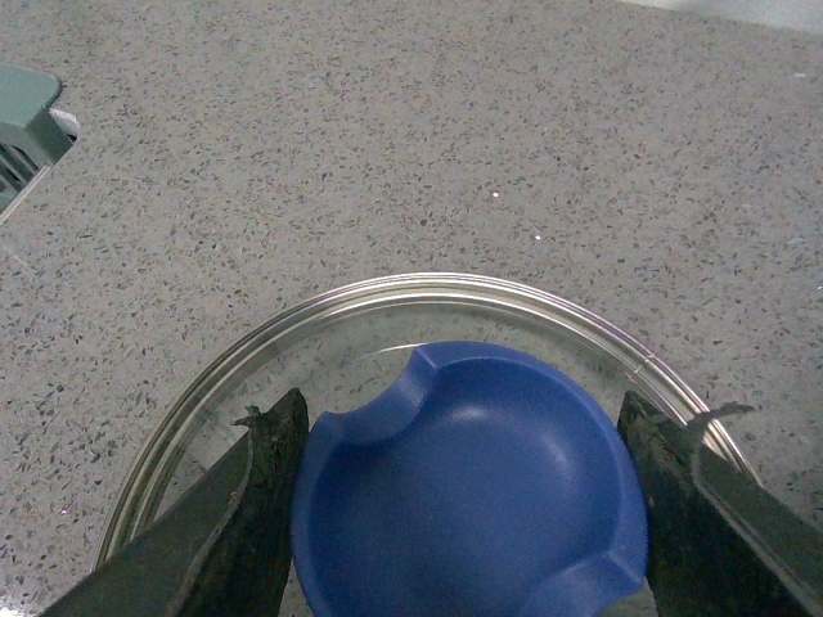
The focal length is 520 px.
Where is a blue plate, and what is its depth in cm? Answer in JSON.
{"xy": [476, 494], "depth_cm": 9.2}
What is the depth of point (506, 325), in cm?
17.8
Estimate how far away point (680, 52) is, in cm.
26.7
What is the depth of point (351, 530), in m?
0.087
